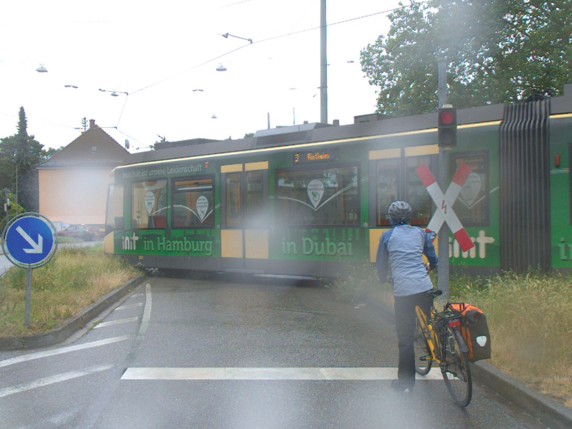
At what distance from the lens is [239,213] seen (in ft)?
51.9

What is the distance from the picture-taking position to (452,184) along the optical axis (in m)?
9.98

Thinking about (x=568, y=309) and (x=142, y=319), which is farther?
(x=142, y=319)

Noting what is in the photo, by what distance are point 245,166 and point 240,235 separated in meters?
1.53

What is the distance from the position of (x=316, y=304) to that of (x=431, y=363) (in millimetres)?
5236

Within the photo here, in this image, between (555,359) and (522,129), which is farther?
(522,129)

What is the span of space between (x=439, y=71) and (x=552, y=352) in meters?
28.1

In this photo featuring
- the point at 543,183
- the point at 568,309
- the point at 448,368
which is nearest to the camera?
the point at 448,368

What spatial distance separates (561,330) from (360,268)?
5.33 metres

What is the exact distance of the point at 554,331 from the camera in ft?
22.6

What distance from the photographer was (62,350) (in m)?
7.82

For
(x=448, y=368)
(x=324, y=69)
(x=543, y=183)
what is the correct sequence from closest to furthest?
(x=448, y=368) < (x=543, y=183) < (x=324, y=69)

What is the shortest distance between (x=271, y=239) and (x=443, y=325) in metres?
9.48

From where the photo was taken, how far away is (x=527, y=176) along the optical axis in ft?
37.7

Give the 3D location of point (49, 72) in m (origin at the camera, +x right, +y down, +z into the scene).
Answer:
(-12.48, -7.12, 35.04)

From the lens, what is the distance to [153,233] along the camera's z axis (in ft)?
58.7

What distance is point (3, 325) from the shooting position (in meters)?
8.28

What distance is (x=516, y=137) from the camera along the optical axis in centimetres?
1156

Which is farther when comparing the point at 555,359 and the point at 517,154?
the point at 517,154

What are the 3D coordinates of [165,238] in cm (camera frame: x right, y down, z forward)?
(-316, 59, 1754)

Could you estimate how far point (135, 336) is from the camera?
28.1 ft

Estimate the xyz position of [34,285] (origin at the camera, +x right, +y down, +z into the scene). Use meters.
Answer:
(-4.67, 1.26, 12.28)

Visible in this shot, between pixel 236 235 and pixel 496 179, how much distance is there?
20.8ft
